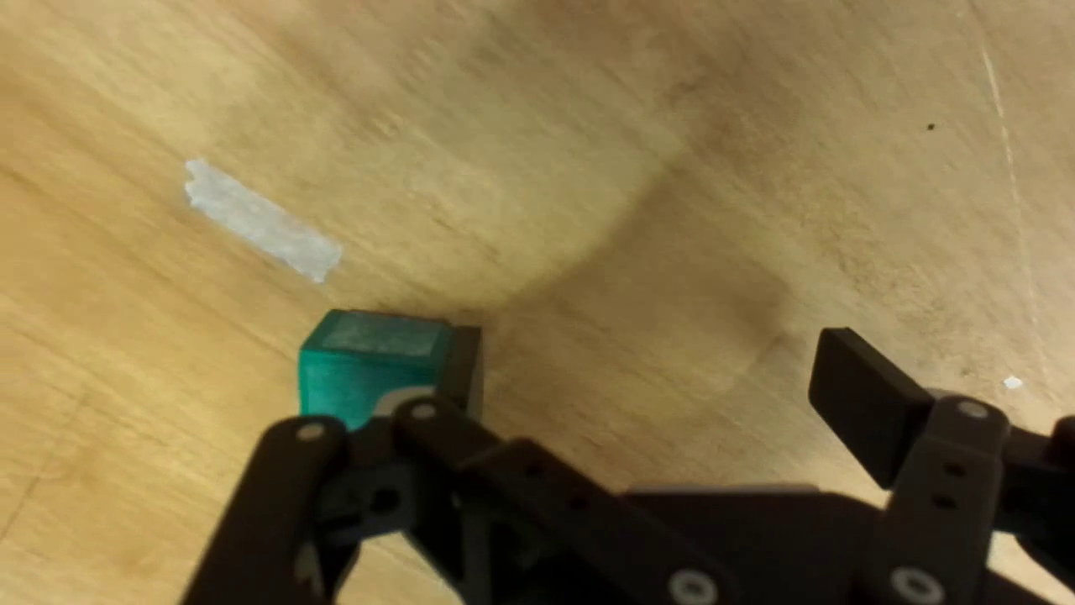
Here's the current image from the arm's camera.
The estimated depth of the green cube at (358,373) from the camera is 14 cm.
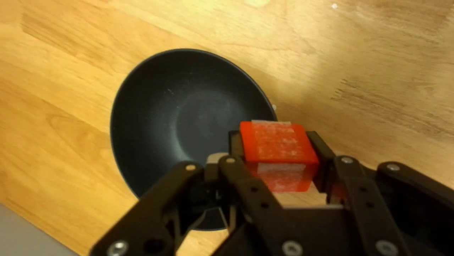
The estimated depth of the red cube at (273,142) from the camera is 15 cm.
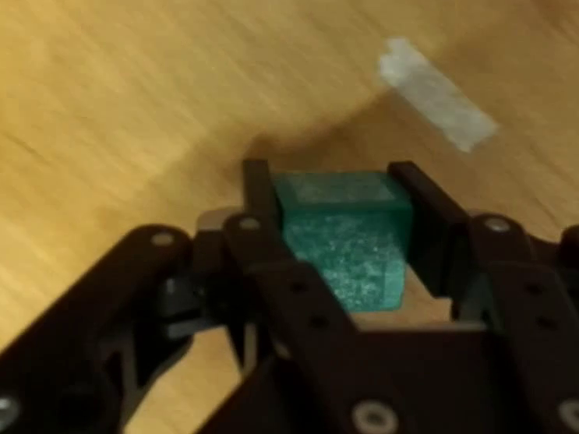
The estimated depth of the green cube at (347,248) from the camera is 15 cm.
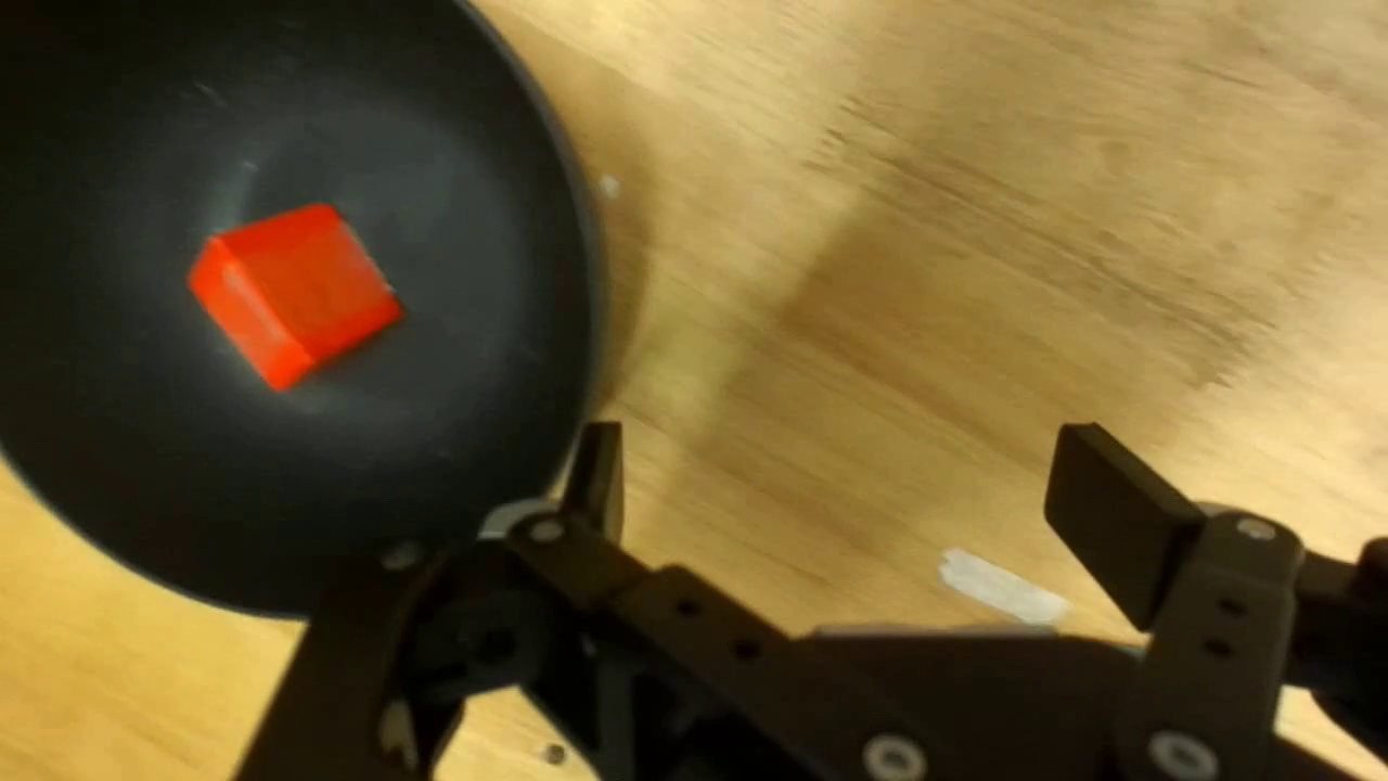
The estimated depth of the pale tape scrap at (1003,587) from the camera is 25 cm.
